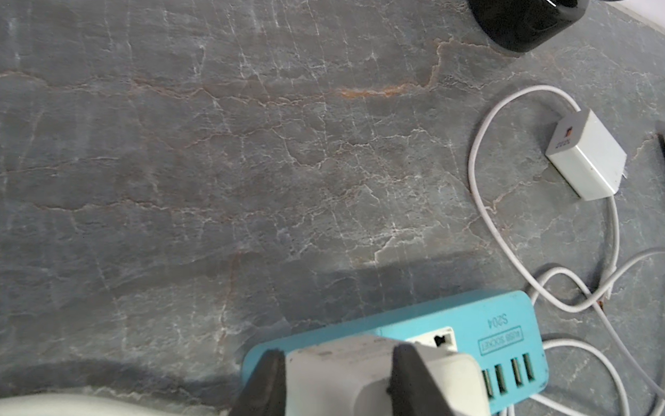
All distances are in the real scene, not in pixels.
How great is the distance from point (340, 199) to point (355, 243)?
0.081ft

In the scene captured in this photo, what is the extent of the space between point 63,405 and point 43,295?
0.039 m

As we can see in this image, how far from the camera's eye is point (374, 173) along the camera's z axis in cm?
22.0

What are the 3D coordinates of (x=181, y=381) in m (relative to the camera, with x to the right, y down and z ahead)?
(-0.064, 0.067, 0.160)

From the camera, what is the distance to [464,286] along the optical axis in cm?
23.5

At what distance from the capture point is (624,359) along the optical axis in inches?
11.45

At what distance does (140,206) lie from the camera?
6.41 inches

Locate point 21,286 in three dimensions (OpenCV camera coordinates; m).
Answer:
(-0.120, 0.028, 0.141)

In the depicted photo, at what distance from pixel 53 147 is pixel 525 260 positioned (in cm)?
28.7

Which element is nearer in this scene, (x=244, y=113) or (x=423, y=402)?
(x=423, y=402)

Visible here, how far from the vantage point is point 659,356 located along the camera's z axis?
31.2 cm

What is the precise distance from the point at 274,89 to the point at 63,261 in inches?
4.93

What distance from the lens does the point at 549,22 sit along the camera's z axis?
0.269 m

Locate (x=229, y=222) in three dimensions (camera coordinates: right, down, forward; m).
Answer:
(-0.051, 0.006, 0.178)

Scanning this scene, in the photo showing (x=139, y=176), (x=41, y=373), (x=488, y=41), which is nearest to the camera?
(x=41, y=373)

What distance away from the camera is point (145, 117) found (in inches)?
6.65

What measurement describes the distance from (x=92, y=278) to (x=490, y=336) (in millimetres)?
190

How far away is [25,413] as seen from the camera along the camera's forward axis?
13.5 cm

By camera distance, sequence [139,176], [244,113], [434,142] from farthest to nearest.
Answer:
[434,142] → [244,113] → [139,176]

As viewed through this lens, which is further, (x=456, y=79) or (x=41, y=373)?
(x=456, y=79)

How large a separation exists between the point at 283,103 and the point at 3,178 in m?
0.128

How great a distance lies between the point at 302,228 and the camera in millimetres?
194

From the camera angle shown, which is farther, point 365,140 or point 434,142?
point 434,142
